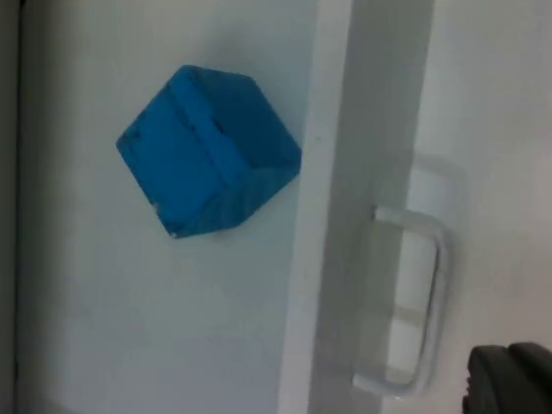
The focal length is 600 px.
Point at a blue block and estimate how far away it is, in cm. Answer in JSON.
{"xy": [210, 152], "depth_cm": 23.6}
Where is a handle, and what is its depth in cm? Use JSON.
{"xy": [415, 222], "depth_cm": 24.9}
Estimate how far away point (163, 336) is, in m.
0.34
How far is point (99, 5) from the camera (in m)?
0.33
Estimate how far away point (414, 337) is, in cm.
25.1
